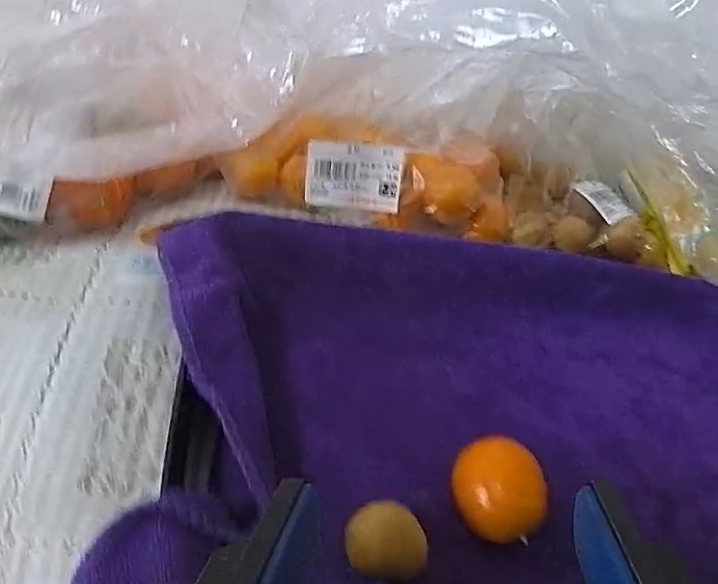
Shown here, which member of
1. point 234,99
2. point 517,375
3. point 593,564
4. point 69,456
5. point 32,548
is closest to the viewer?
point 593,564

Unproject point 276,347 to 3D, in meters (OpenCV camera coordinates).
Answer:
(-0.035, 0.023, 0.249)

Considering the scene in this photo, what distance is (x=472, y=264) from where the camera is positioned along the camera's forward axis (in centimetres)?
28.4

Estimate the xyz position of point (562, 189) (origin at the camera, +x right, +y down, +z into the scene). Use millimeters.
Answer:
(125, -65, 351)

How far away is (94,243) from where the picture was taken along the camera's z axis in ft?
0.953

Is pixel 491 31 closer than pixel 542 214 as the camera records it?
Yes

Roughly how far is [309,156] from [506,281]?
13.2cm

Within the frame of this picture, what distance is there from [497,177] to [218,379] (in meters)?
0.218

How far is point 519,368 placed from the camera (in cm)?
26.8

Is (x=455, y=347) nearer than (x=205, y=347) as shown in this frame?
No

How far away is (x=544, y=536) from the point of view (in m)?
0.198

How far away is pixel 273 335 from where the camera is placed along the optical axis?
0.827 ft

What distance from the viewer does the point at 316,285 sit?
0.889 feet

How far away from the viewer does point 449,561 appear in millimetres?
185

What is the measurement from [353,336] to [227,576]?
0.183m

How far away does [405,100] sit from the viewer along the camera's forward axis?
29.3 cm

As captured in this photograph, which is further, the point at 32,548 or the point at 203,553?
the point at 32,548

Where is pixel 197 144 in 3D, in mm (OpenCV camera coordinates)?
(-63, -57, 219)

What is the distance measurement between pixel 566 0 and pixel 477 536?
0.603 ft

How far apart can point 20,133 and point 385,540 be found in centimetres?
24.2

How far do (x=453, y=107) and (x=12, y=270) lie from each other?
24.0 centimetres

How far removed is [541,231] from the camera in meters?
0.339

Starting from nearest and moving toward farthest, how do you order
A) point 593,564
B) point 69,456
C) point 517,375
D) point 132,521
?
1. point 593,564
2. point 132,521
3. point 69,456
4. point 517,375
